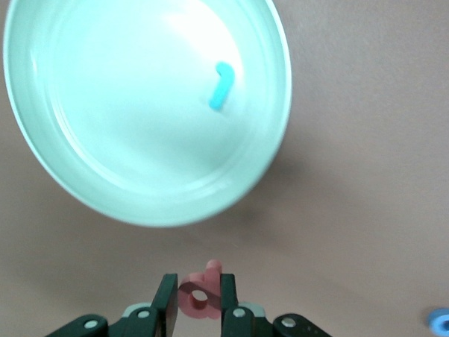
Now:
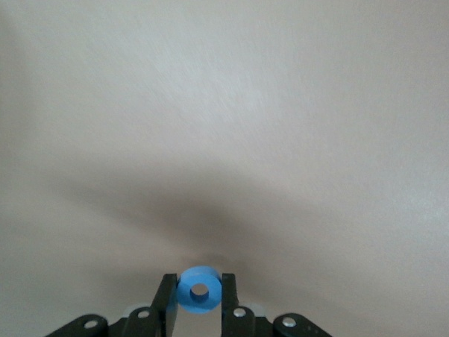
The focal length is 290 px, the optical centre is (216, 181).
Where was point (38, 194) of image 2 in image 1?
[306, 214]
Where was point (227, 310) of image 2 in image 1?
on the gripper
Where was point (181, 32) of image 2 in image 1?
out of view
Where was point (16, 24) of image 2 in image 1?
[323, 64]
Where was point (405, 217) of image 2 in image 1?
out of view
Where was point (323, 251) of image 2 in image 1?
out of view
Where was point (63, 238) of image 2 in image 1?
[318, 250]
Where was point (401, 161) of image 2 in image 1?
out of view
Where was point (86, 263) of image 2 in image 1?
[333, 271]
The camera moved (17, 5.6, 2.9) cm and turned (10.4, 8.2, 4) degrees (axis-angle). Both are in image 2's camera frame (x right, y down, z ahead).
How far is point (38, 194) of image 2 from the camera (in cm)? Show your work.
Match in image 1: (306, 214)
Lens distortion: small
With the camera's turn undone = (306, 214) rotated by (-10.4, -8.2, -4) degrees = (268, 262)
Disparity in x = 268 - 38 = 230 px
Pixels from centre = 268 - 216 = 52 px
Depth = (focal length * move right - pixels from centre * move ahead) / disparity = (290 * 17 - 52 * 2.9) / 230 = (4930 - 150.8) / 230 = 4779.2 / 230 = 20.8 cm
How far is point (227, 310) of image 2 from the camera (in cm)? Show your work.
Match in image 1: it moves with the camera, so can't triangulate
Depth ~ 12.1 cm
